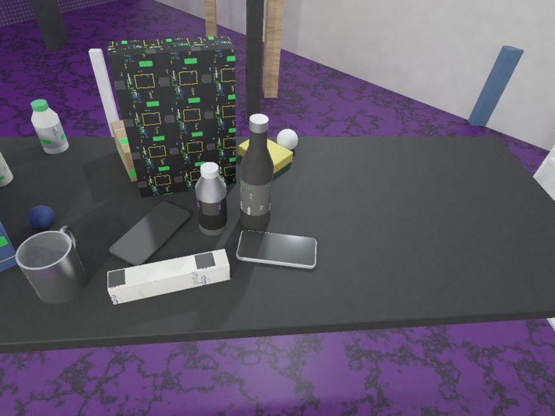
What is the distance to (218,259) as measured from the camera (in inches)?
25.47

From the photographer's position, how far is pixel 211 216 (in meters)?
0.703

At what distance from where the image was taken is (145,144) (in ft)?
2.352

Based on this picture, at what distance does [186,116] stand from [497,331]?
1.467m

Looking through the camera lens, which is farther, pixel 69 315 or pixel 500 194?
pixel 500 194

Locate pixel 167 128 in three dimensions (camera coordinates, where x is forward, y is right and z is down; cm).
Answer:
(70.8, -20.2, -14.6)

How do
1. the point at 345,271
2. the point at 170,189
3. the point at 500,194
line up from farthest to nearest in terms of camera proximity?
the point at 500,194
the point at 170,189
the point at 345,271

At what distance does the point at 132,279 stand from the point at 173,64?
0.355 metres

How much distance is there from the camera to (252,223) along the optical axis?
74.4cm

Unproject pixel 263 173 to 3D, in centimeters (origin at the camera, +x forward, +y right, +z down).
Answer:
(66.3, -2.3, -5.9)

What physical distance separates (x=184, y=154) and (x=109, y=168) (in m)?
0.219

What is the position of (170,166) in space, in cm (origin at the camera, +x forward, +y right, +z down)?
(76.8, -21.4, -8.2)

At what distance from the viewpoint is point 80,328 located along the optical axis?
58.7cm

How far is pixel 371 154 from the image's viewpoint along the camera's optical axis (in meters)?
0.969

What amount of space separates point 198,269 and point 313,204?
0.301 meters

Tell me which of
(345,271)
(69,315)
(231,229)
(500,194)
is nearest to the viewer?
(69,315)

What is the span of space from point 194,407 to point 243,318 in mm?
808

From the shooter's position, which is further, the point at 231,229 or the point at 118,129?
the point at 118,129

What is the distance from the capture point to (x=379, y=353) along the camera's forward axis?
1.415 m

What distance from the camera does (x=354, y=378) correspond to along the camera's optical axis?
134.3 centimetres

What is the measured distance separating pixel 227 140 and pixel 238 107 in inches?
76.19

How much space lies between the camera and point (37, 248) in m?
0.610
